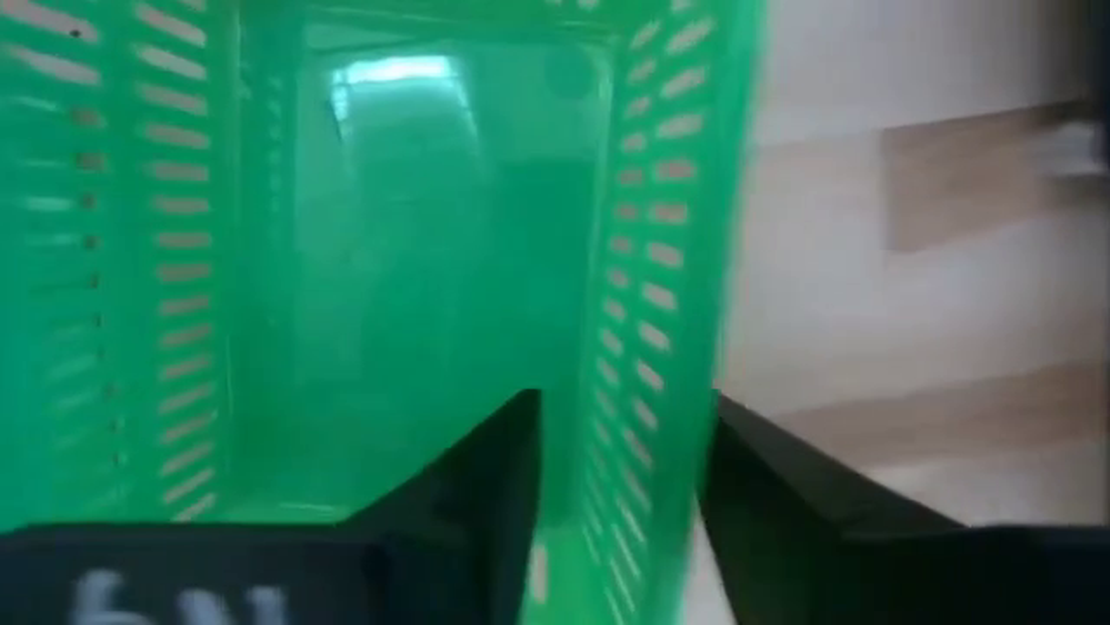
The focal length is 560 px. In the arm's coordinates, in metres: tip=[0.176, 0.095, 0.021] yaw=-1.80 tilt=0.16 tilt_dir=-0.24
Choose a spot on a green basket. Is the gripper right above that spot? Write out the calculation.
Green basket: at (368, 210)
Going straight down, the gripper lands at: (614, 402)
Offset right in the image ≈ -0.057 m
Offset up in the image ≈ 0.037 m
Image right, in the arm's axes = (cos(yaw), sin(yaw)) = (cos(-1.80), sin(-1.80)) = (-0.227, -0.974)
Image up, in the arm's axes = (-sin(yaw), cos(yaw)) = (0.974, -0.227)
Move = offset right × image right + offset up × image up = -0.057 × (-0.227, -0.974) + 0.037 × (0.974, -0.227) = (0.049, 0.047) m
Target = tip + move = (0.176, 0.095) + (0.049, 0.047) = (0.225, 0.142) m
Length of the move = √(0.049² + 0.047²) = 0.068 m
Lined up (within 0.02 m)? 0.068 ≥ 0.02, so no
